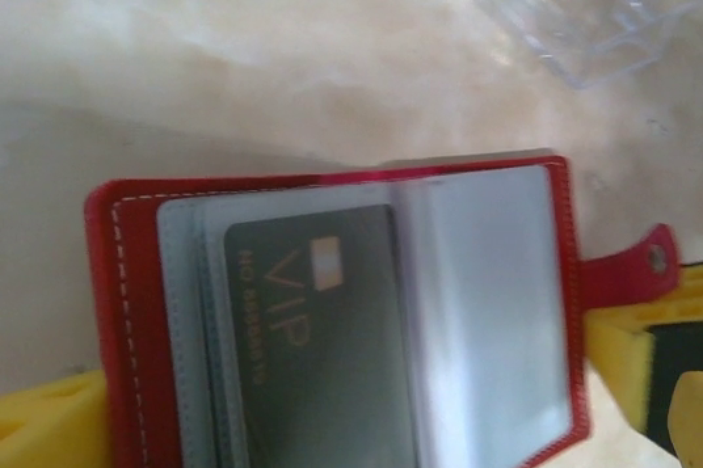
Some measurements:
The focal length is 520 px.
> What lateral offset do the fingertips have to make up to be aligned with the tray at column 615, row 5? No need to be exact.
right: 8 centimeters
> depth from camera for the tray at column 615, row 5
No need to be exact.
22 centimeters
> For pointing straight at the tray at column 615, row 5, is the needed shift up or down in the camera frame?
up
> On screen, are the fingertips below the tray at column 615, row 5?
yes
